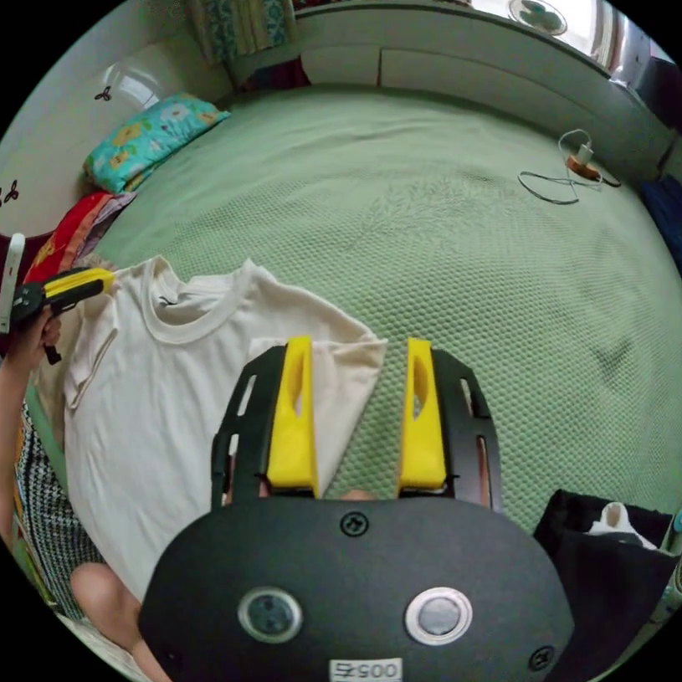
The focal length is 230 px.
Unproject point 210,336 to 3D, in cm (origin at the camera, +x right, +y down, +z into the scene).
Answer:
(-16.1, -0.6, 26.4)

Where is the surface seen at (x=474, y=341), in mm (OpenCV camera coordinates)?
(144, 0, 228)

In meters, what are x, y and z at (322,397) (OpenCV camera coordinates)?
(-0.019, 0.056, 0.229)

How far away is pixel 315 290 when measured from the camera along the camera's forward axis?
0.906 ft

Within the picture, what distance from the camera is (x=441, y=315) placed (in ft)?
0.805

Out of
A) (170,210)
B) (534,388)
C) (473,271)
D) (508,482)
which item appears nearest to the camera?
(508,482)

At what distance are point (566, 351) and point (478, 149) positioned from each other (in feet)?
1.858

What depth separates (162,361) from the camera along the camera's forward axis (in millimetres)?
270

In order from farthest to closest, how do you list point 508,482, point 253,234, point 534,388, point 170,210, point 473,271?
point 170,210
point 253,234
point 473,271
point 534,388
point 508,482

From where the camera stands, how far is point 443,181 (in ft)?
1.187

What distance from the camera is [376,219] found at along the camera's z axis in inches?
12.63

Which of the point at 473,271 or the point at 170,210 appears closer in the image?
the point at 473,271

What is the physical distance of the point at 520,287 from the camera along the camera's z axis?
24.7 cm

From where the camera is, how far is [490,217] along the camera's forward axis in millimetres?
311

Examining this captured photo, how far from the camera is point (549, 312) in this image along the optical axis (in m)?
0.228

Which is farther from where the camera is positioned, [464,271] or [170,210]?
[170,210]

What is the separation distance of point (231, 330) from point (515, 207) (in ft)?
1.685

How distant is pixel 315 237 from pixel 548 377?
0.352m

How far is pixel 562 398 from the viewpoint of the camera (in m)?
0.183

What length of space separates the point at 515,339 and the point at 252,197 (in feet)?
1.593

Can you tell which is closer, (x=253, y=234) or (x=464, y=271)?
(x=464, y=271)

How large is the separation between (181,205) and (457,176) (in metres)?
0.610

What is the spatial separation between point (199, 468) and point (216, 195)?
0.498 meters
